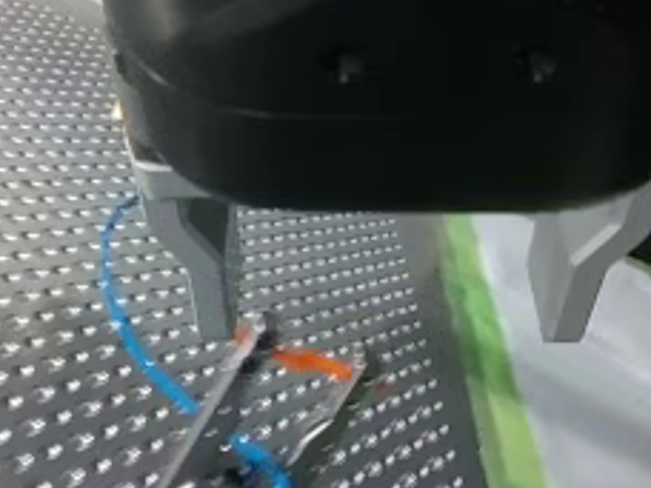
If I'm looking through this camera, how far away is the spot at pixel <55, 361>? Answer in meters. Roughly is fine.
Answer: 0.38 meters
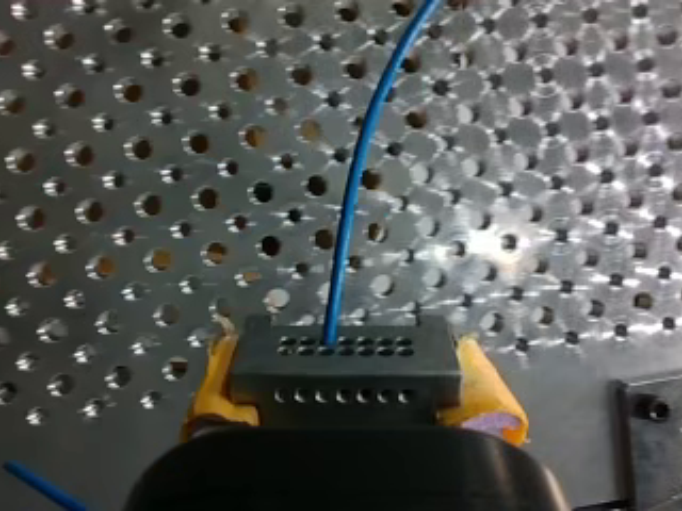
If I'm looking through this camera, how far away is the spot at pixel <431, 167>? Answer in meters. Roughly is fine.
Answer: 0.24 meters
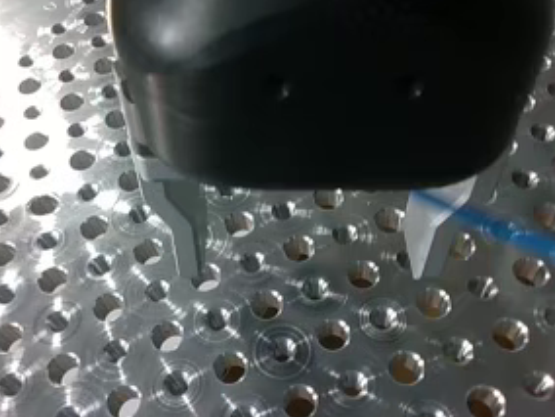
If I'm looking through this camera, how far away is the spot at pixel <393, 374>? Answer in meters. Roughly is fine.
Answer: 0.15 meters
